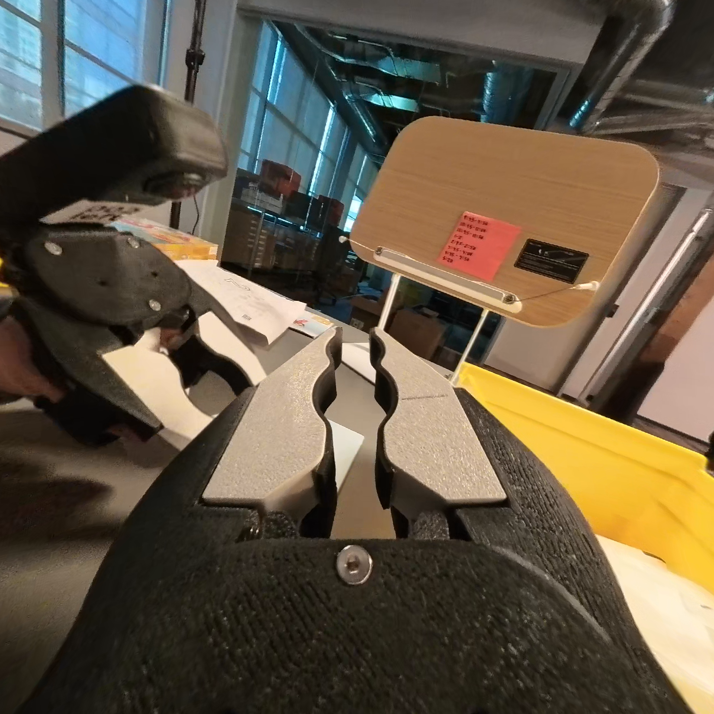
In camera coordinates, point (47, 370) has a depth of 0.4 ft.
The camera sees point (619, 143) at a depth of 1.2 ft.
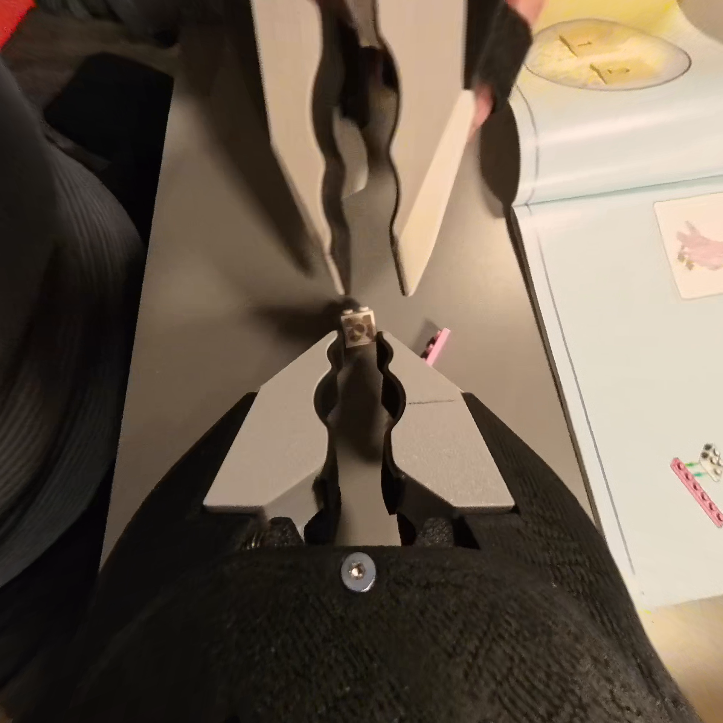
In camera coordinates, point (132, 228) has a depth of 0.7 ft.
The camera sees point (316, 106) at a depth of 0.4 ft.
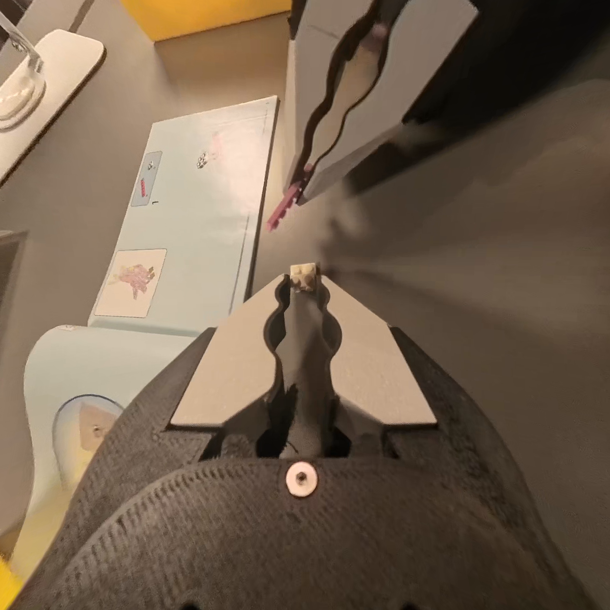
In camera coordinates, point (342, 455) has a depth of 0.4 ft.
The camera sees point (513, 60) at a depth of 0.5 ft.
